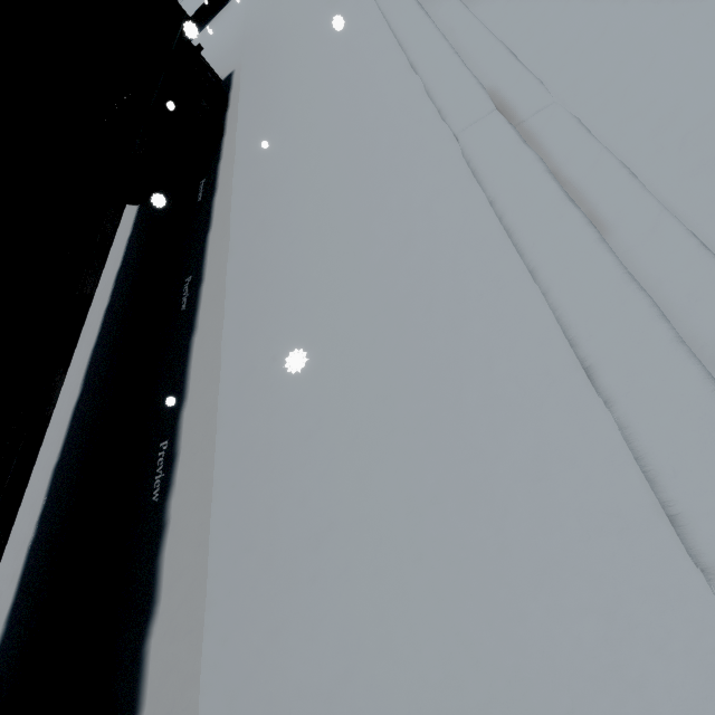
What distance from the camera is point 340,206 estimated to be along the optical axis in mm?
3213

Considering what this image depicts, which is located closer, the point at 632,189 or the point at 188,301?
the point at 632,189

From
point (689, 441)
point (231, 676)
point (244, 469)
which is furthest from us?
point (244, 469)

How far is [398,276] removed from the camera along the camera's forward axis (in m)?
2.50

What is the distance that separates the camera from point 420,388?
2.06 m

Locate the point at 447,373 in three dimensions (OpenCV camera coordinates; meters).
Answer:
(0.51, 0.09, 2.02)

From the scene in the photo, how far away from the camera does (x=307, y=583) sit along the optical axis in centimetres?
196

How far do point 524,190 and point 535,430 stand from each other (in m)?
1.49

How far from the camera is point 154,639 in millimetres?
2936

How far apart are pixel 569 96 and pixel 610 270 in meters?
1.86

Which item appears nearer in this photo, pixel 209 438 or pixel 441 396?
pixel 441 396

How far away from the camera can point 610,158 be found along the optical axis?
2.23 m

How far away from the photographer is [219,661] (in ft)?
6.70

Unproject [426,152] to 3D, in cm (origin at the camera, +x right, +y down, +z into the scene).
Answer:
(55, -165, 288)

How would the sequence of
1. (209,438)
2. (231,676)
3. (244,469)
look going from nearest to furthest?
(231,676) < (244,469) < (209,438)

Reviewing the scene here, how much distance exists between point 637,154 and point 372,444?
2444 mm

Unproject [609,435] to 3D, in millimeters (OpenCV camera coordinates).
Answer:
(1067, 329, 1514)

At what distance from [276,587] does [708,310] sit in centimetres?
262

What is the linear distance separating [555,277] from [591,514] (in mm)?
1139

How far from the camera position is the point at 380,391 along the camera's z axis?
7.23 feet

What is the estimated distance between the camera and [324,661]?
1.75 meters

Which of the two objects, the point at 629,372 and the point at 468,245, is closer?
the point at 629,372

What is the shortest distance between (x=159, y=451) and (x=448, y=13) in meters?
5.79
